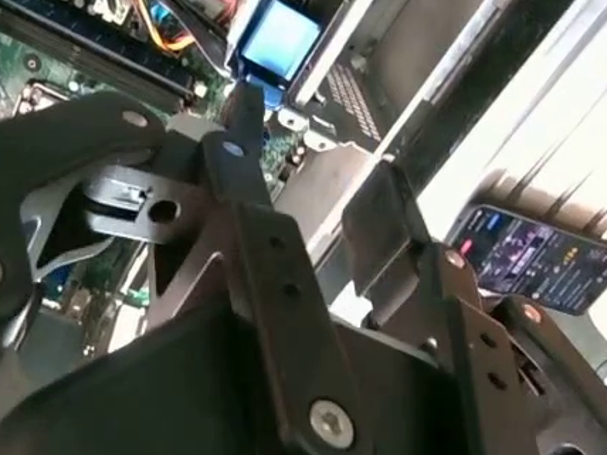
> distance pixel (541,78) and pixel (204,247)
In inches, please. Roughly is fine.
Just about 15 inches.
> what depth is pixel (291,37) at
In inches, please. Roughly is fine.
About 9 inches.
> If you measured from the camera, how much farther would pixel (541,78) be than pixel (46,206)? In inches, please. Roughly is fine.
Around 13 inches, I think.
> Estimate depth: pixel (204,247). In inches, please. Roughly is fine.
Pixel (204,247) sits about 4 inches away.
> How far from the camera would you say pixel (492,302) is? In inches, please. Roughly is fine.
I'd estimate 5 inches.
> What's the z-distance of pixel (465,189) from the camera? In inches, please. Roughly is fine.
I'd estimate 18 inches.
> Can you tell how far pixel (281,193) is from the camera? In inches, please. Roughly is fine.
17 inches, roughly.
